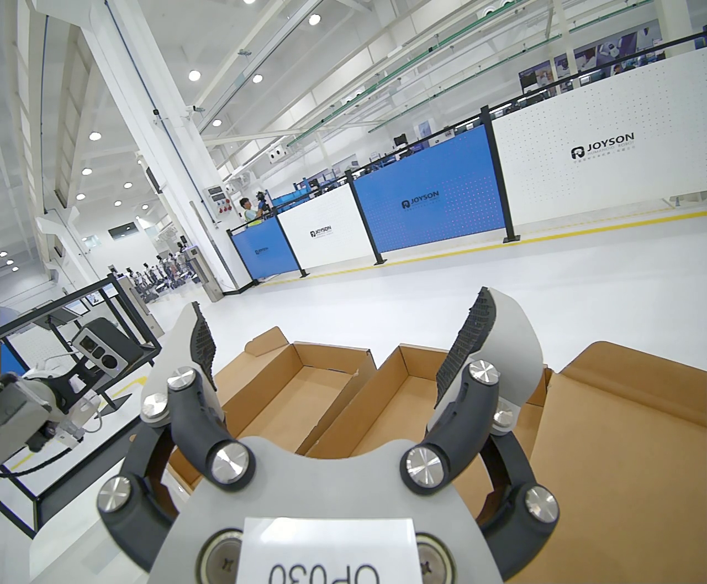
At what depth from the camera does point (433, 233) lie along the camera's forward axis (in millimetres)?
2711

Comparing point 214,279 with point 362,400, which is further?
point 214,279

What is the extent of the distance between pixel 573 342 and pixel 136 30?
188.90 inches

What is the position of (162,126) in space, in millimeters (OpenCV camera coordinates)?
(-2096, -2059, 3309)

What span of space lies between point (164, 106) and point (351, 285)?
3095 millimetres

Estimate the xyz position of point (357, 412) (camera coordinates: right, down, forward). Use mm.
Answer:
(38, 178, 387)

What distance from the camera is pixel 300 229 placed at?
3.544 meters

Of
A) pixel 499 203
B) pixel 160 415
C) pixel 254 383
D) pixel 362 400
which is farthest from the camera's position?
pixel 499 203

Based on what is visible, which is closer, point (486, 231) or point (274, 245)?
point (486, 231)

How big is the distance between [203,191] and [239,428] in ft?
12.805

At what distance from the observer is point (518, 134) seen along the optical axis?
201.3cm

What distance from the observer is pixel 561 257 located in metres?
1.794

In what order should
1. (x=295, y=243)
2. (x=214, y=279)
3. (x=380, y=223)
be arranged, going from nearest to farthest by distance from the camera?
(x=380, y=223)
(x=295, y=243)
(x=214, y=279)

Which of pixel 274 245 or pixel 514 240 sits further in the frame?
pixel 274 245

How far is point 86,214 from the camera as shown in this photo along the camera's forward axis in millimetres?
5117

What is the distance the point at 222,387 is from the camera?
657mm

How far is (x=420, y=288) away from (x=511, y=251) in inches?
34.02

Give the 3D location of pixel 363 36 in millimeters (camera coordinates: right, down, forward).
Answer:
(595, -4315, 4288)

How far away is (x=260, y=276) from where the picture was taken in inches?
169.44

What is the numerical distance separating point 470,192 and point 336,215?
57.85 inches

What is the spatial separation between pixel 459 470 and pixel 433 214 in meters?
2.854

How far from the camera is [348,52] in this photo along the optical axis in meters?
4.501

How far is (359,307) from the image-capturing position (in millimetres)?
2399
